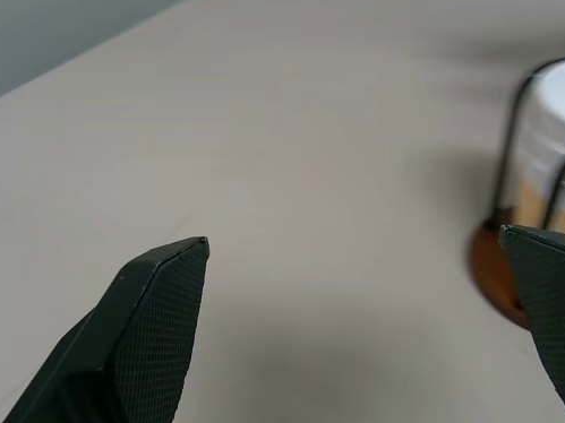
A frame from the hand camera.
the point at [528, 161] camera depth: 0.211 meters
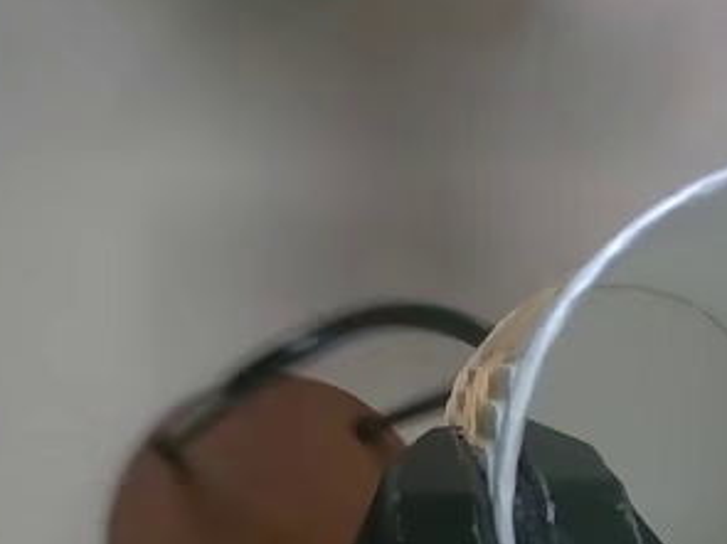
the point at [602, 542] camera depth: 0.068 meters
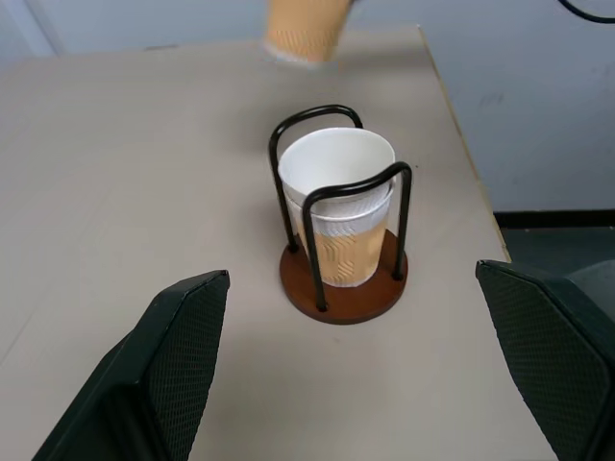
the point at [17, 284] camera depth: 0.316 meters
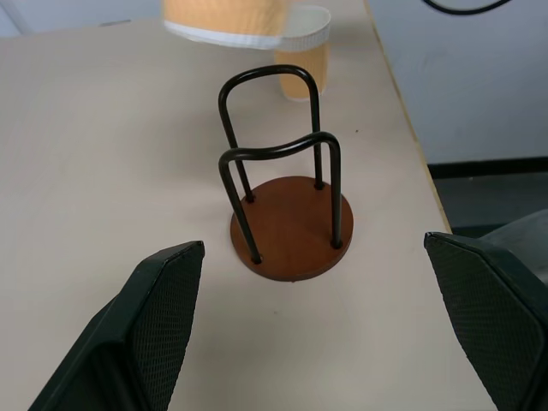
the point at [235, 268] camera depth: 0.256 meters
